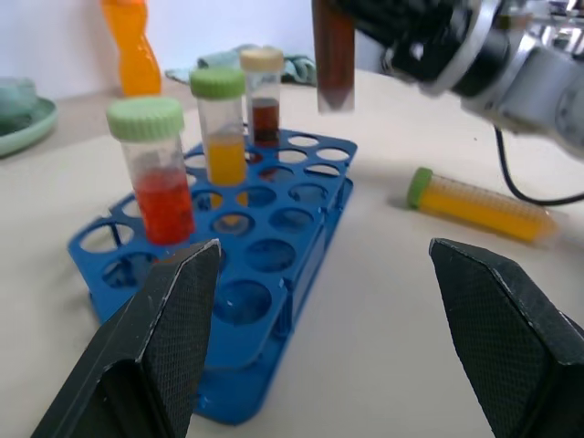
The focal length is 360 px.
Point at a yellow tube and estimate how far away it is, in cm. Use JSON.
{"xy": [436, 195], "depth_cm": 29.7}
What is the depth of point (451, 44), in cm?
21.3
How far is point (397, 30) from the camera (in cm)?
21.5
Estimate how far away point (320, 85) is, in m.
0.262
